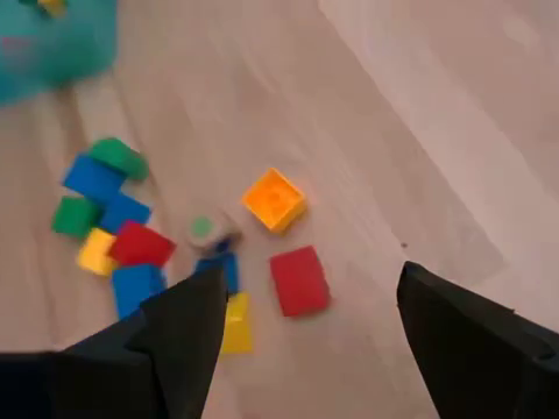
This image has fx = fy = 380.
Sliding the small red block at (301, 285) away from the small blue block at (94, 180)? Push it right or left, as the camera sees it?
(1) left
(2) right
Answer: 2
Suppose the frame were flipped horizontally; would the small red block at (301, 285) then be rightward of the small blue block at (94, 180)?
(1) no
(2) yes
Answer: 1
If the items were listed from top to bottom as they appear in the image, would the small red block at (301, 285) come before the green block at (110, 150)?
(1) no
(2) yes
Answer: 1
